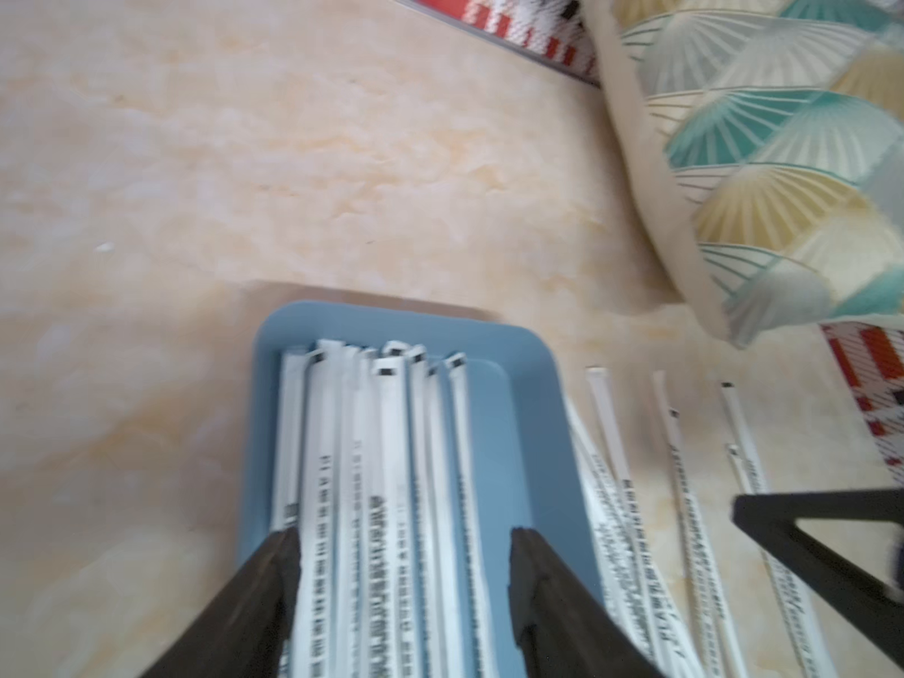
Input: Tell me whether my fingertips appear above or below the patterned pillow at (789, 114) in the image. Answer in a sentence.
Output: In the image, the fingertips are below the patterned pillow at (789, 114).
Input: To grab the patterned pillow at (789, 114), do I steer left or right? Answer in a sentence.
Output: Relative to my fingers, the patterned pillow at (789, 114) is on my right.
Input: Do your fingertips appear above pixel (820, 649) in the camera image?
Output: Yes.
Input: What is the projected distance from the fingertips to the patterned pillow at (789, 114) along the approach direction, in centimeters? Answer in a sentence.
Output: In the pointing direction, the distance still to close between the jaws and the patterned pillow at (789, 114) is 26.9 cm.
